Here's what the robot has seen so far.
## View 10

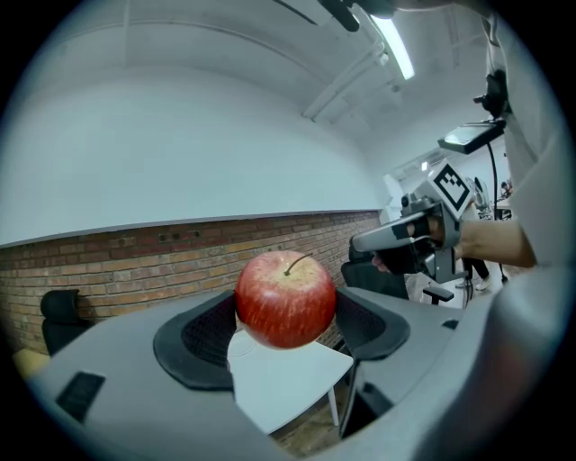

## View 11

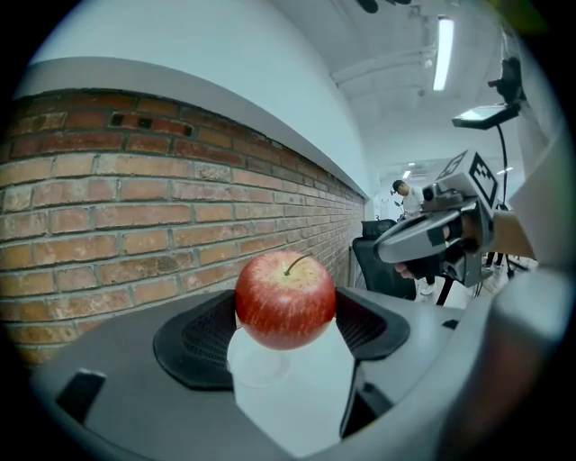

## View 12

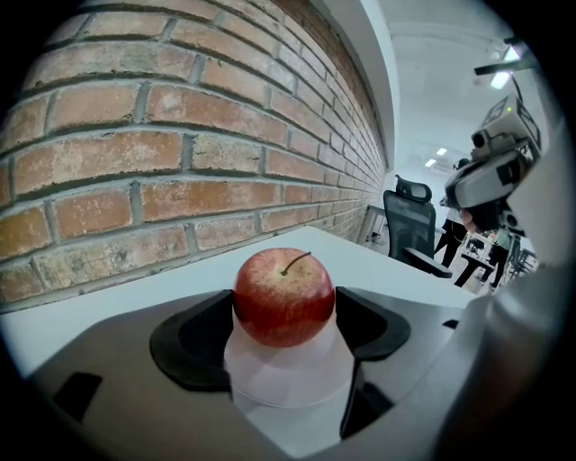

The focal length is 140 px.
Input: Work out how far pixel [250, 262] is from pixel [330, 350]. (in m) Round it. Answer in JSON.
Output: {"estimate_m": 0.1}
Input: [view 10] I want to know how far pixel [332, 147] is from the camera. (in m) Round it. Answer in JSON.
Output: {"estimate_m": 1.7}
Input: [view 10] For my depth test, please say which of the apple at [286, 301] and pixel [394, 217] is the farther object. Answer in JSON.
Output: {"estimate": "pixel [394, 217]"}
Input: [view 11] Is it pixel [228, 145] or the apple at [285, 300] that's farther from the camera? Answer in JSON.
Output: {"estimate": "pixel [228, 145]"}
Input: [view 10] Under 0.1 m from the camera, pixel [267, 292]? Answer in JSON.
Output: {"estimate": true}
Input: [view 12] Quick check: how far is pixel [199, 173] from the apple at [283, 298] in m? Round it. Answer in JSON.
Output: {"estimate_m": 0.2}
